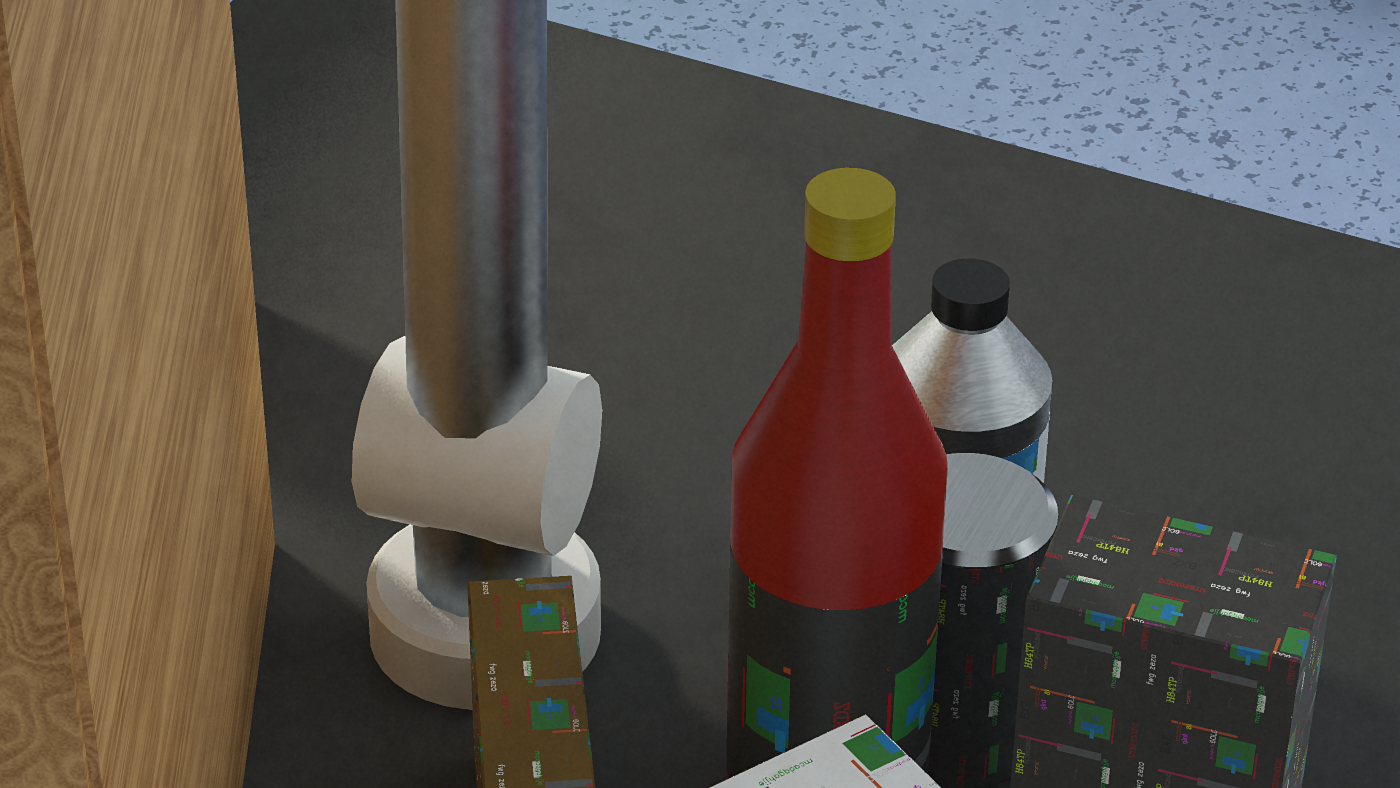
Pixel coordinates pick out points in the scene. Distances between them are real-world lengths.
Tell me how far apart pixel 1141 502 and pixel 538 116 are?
37.1cm

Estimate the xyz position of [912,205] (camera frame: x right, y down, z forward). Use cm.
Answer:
(10.1, -8.9, 173.8)

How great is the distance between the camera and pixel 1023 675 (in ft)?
4.28

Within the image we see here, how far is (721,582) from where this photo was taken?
1.52 metres

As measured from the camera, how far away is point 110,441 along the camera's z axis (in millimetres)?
1085

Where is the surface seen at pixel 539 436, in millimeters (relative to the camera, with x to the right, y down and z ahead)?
(-61, 16, 1392)

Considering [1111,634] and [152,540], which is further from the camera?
[1111,634]

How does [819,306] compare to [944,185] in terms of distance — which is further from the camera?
[944,185]

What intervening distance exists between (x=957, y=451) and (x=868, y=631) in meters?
0.16

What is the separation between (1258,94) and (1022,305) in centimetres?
152.7

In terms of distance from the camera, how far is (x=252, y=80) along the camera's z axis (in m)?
1.82

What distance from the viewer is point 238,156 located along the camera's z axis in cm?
140.5

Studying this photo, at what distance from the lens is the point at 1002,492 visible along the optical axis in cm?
138.0

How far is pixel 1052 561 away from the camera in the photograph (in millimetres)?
1296

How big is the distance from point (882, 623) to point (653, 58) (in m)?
0.60

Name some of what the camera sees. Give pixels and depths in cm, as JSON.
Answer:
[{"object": "bottle", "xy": [836, 508], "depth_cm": 126.0}]

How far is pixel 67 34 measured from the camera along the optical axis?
100.5 centimetres

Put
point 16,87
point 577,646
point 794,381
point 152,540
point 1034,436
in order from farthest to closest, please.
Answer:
point 1034,436
point 577,646
point 794,381
point 152,540
point 16,87
